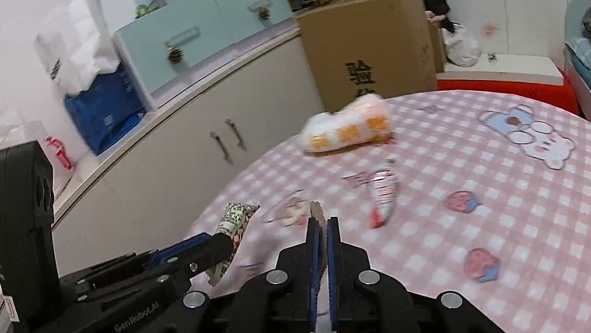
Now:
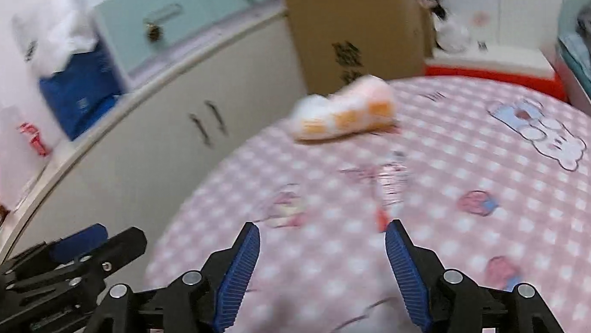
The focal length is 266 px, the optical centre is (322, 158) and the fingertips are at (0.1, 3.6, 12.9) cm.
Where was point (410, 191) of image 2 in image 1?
[400, 193]
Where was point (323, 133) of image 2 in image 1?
[327, 146]
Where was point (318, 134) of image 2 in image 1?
[324, 147]
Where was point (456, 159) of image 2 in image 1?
[445, 164]
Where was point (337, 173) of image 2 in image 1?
[339, 180]
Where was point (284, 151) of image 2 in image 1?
[295, 162]
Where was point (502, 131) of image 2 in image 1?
[491, 137]
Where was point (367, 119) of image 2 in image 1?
[366, 132]
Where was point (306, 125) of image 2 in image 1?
[313, 139]
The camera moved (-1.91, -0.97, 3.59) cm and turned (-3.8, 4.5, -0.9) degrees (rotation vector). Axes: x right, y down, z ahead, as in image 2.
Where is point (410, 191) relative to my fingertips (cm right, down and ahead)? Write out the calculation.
Same point in image 1: (400, 193)
Lens distortion: small
With the camera's turn undone = (400, 193) rotated by (3.8, -4.5, 0.9) degrees = (377, 176)
Disparity in x = 377 - 410 = -33 px
Pixels from centre = 377 - 322 = 55 px
Depth = (focal length * move right - pixels from centre * move ahead) / disparity = (266 * (-1.91) - 55 * 3.59) / (-33) = (-508.06 - 197.45) / (-33) = -705.51 / (-33) = 21.4 cm
Right of the camera ~ 7.4 cm
Down from the camera ~ 2.8 cm
From the fingertips = (right, down, depth) - fingertips = (7.4, 2.8, 21.4) - (0.1, 3.6, 12.9) = (7.3, -0.8, 8.5) cm
Between the fingers? no
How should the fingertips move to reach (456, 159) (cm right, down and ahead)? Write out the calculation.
Same point in image 1: (445, 164)
Lens distortion: too large to triangulate
Depth by eye ~ 22.4 cm
Right of the camera ~ 12.4 cm
Down from the camera ~ 0.1 cm
From the fingertips = (right, down, depth) - fingertips = (12.4, 0.1, 22.4) - (0.1, 3.6, 12.9) = (12.3, -3.5, 9.5) cm
Between the fingers? no
